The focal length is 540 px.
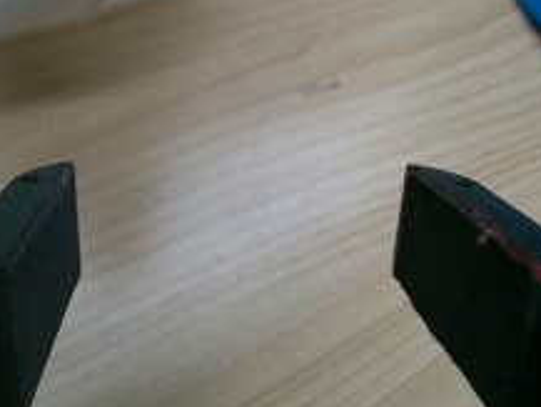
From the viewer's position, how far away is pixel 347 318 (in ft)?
0.54

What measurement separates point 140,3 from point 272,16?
55 millimetres

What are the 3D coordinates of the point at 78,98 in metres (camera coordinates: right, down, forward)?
(-0.066, -0.036, 0.178)

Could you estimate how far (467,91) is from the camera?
0.23 meters

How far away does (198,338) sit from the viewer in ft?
0.49

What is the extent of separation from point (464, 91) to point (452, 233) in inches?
6.23

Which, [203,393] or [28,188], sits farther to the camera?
[203,393]

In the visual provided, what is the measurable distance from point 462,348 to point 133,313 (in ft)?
0.29

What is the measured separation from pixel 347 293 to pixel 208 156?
0.203ft

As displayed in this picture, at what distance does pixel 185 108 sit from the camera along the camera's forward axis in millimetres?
188

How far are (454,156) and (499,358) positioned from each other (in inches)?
5.50

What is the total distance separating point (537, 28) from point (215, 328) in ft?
0.69

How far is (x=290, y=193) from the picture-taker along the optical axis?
182 millimetres

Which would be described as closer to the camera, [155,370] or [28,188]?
[28,188]

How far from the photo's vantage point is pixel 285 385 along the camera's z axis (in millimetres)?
149

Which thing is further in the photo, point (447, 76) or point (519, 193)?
point (447, 76)

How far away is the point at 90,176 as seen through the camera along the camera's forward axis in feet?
0.54

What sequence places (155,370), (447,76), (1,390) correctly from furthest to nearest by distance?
(447,76), (155,370), (1,390)

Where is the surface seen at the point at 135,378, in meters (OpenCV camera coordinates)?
(-0.035, 0.045, 0.139)

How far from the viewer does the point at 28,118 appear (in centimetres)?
16.8

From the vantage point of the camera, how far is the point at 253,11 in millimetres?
224

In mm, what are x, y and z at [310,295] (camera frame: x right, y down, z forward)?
(11, 27, 165)

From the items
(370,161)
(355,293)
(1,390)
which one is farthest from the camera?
(370,161)
